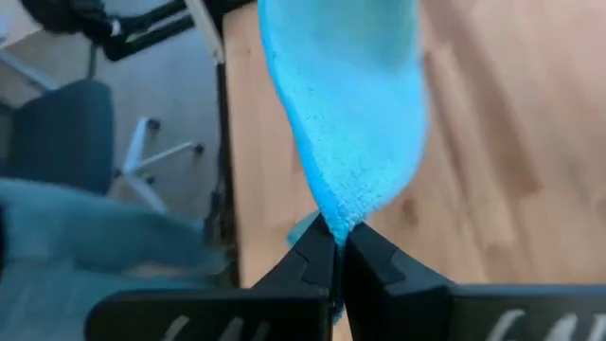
* **nearer item, the spot at (65, 141) vs the spot at (180, 173):** the spot at (65, 141)
* **camera depth of the spot at (426, 34):** 0.455 m
* **the spot at (569, 138) vs the spot at (209, 132) farther:** the spot at (209, 132)
* **the spot at (249, 42) depth estimate:** 0.560 m
* **measured depth of the spot at (232, 48):** 0.568 m
